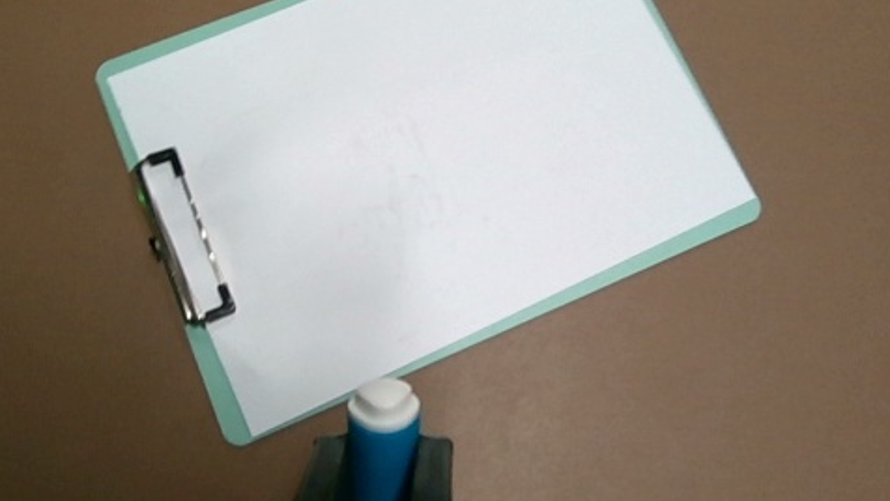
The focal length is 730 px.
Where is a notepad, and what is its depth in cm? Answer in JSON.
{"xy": [440, 143], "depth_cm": 39.7}
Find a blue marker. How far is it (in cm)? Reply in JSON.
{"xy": [382, 410], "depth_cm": 14.9}
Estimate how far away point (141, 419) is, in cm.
36.0
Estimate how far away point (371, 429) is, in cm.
14.8
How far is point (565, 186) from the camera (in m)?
0.396
